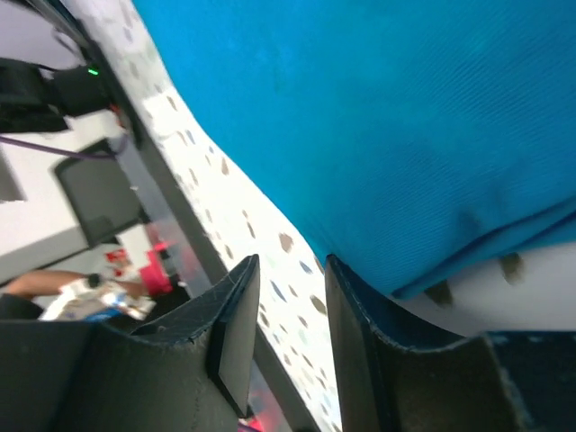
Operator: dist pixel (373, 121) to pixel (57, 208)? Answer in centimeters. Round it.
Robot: 254
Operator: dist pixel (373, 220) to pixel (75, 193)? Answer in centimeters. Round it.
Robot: 163
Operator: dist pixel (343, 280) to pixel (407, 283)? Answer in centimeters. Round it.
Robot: 2
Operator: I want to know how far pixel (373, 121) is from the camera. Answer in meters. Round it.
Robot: 0.10
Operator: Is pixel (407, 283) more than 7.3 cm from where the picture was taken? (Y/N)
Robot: Y
